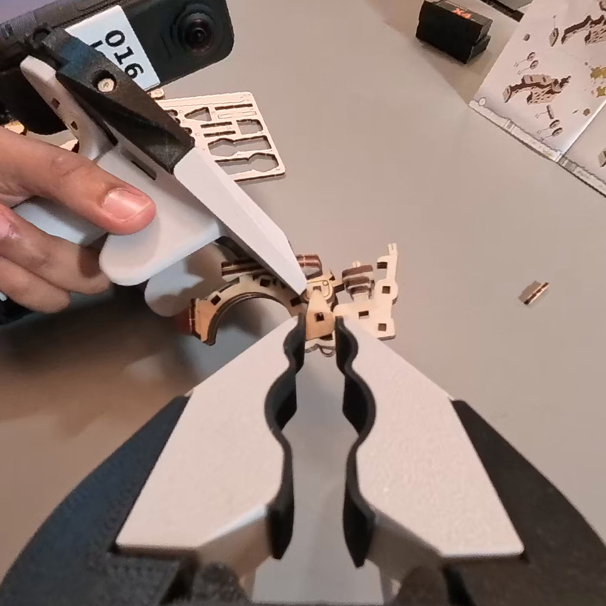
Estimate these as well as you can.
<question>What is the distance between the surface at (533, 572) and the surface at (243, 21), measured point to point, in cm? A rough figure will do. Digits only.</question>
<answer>45</answer>
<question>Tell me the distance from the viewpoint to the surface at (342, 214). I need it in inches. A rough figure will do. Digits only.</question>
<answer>11</answer>
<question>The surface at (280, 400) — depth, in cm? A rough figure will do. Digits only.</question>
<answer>10</answer>
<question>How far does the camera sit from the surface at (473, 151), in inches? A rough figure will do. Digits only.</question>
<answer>13</answer>
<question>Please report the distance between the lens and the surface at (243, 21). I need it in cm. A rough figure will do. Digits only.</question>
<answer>40</answer>
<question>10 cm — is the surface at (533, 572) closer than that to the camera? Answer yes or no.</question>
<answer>yes</answer>
